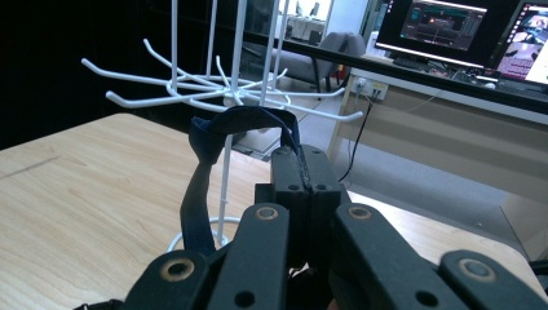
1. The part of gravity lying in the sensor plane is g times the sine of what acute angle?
around 62°
